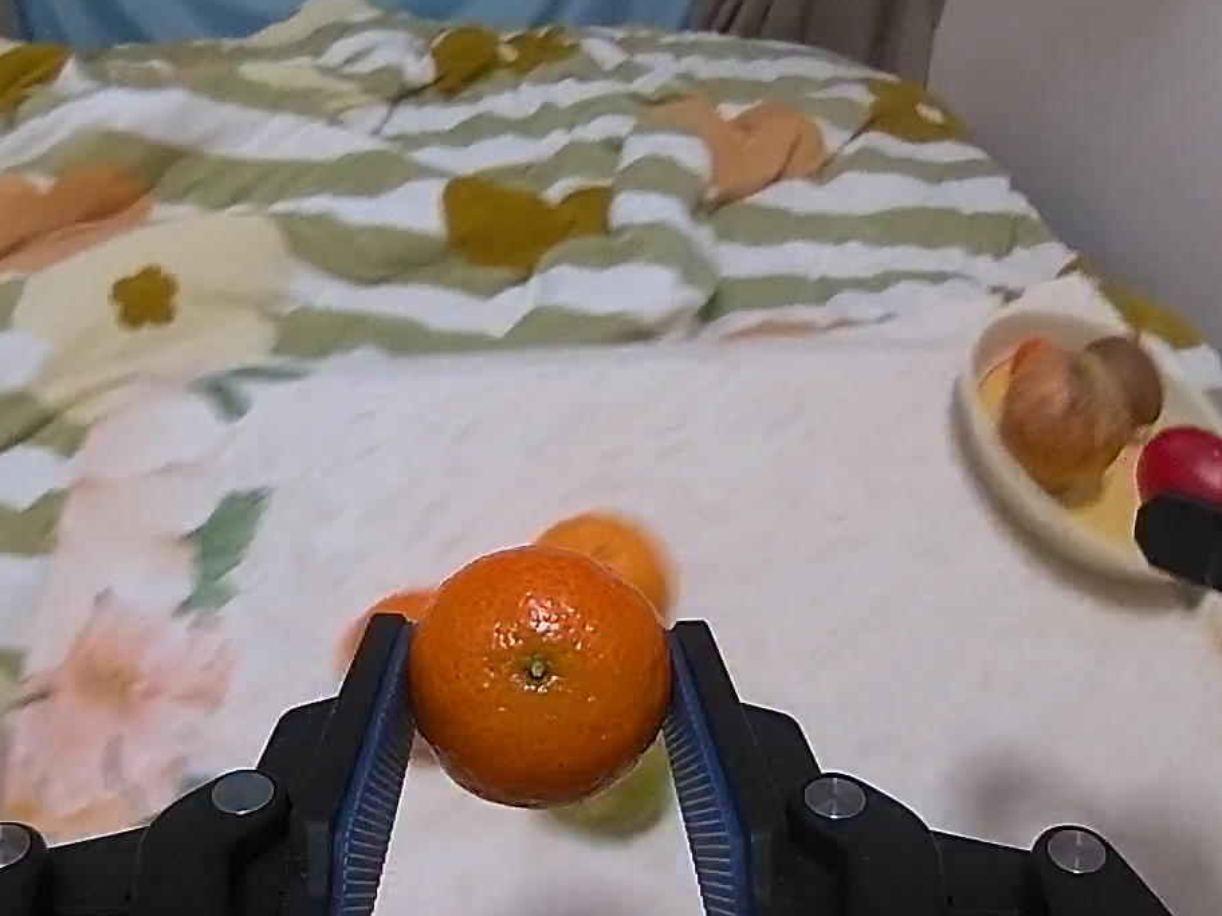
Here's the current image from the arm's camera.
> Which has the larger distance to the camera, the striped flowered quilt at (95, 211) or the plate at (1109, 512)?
The farther one is the striped flowered quilt.
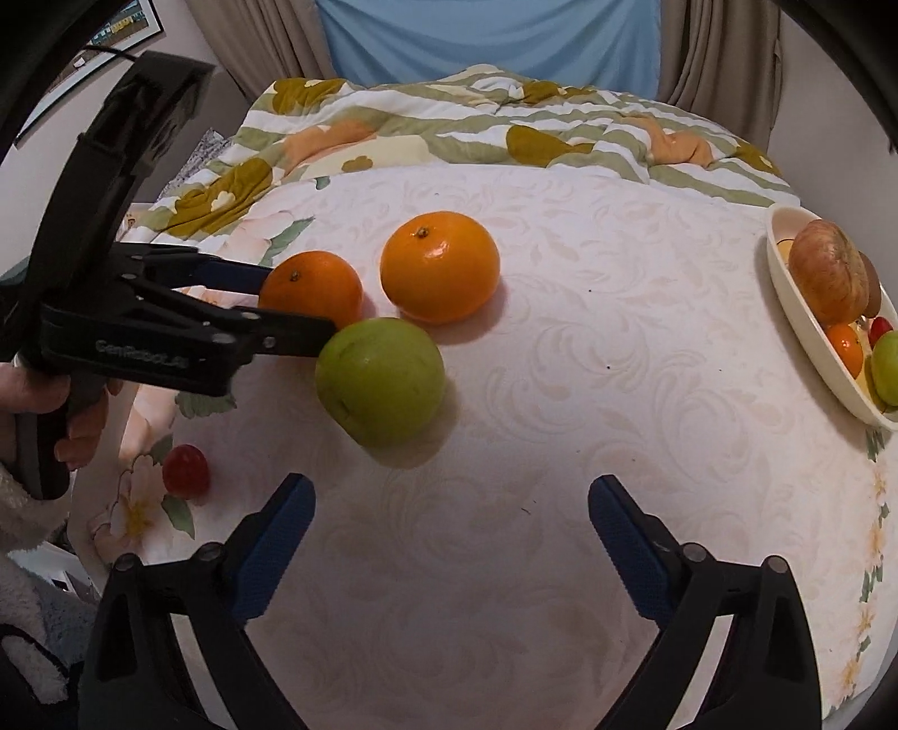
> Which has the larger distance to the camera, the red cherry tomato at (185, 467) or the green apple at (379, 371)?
The farther one is the red cherry tomato.
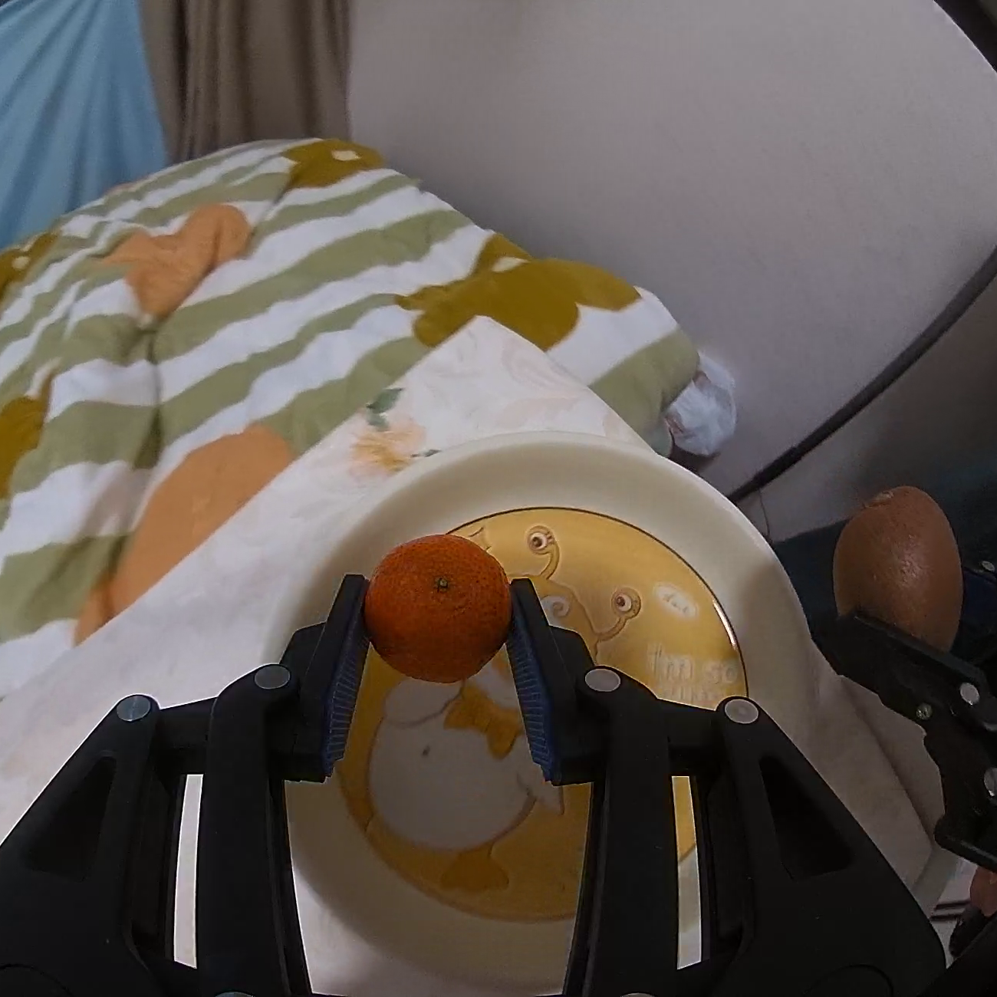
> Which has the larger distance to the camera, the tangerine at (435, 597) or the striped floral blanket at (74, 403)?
The farther one is the striped floral blanket.
